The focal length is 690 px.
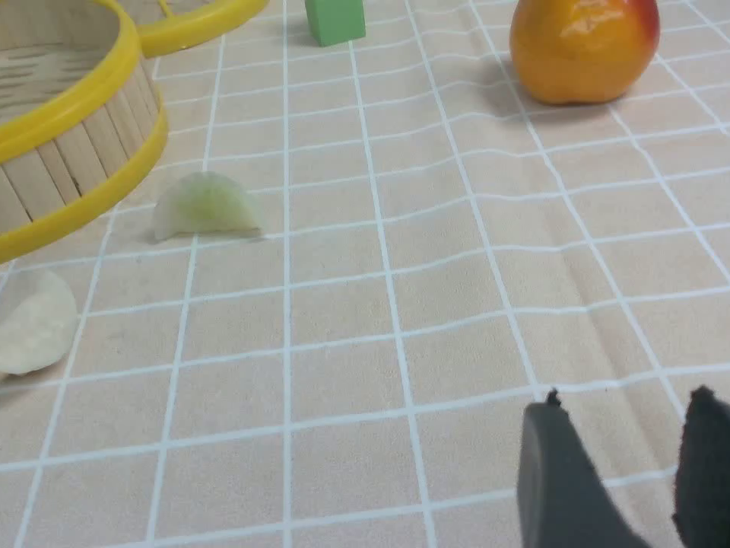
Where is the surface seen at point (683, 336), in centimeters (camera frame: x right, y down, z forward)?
(12.9, 2.6, 28.3)

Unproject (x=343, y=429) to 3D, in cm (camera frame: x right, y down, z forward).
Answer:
(-0.8, 6.1, 26.7)

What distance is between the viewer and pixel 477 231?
13.56 inches

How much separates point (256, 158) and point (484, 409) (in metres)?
0.224

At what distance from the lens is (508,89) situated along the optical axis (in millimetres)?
442

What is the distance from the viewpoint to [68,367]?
309 mm

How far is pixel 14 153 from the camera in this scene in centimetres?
34.4

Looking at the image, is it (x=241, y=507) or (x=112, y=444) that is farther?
(x=112, y=444)

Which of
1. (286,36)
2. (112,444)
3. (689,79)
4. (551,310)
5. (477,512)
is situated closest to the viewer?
(477,512)

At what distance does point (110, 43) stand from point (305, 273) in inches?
9.47

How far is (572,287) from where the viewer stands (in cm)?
31.0

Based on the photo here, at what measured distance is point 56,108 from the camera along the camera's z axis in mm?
352

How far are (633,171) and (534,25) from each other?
96 mm

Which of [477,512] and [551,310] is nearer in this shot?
[477,512]

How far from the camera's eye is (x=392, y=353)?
0.293 metres

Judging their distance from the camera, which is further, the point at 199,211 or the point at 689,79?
the point at 689,79

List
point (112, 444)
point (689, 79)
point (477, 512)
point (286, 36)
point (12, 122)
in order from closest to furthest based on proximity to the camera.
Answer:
point (477, 512) → point (112, 444) → point (12, 122) → point (689, 79) → point (286, 36)

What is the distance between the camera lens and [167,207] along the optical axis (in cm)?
35.8

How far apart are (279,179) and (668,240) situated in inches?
8.19

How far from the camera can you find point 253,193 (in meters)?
0.392

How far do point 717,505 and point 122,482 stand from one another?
8.77 inches

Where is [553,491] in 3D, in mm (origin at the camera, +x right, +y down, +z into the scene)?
(24, 27, 87)

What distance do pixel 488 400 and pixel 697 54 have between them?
30.6cm
